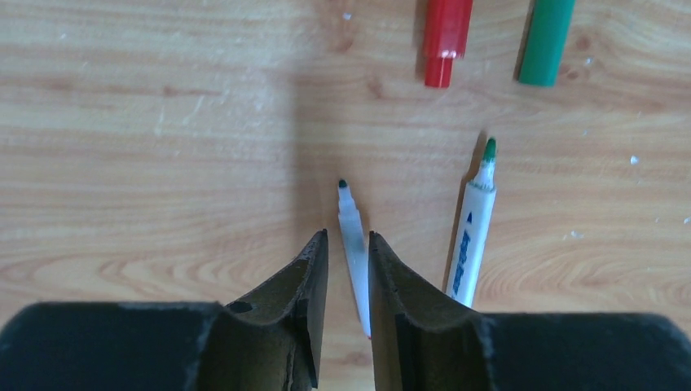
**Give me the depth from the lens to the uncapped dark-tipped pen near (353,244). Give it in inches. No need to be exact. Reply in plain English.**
The depth of the uncapped dark-tipped pen near (353,244) is 6 in.

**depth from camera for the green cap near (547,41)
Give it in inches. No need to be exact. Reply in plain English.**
The distance from the camera to the green cap near (547,41) comes out to 5 in.

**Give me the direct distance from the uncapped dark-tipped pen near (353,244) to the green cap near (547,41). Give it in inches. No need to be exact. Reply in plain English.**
Measured point to point, the uncapped dark-tipped pen near (353,244) and the green cap near (547,41) are 4 in apart.

